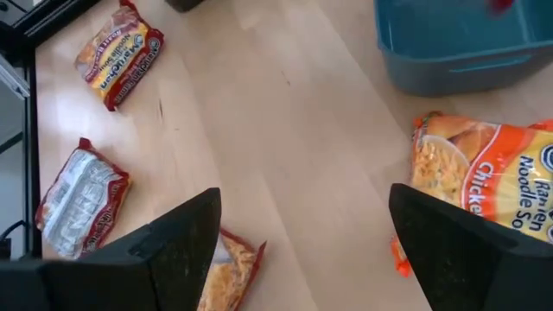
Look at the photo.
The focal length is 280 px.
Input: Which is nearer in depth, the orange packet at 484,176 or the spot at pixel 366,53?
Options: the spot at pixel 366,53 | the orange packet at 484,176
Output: the orange packet at 484,176
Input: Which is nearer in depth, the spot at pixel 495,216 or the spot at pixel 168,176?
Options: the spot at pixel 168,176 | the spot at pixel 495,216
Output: the spot at pixel 495,216
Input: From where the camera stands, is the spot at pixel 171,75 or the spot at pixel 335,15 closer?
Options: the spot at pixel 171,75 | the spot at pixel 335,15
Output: the spot at pixel 335,15
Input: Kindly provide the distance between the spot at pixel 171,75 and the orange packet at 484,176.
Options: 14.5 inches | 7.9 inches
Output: 14.5 inches
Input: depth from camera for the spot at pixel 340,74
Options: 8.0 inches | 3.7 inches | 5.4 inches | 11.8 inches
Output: 11.8 inches
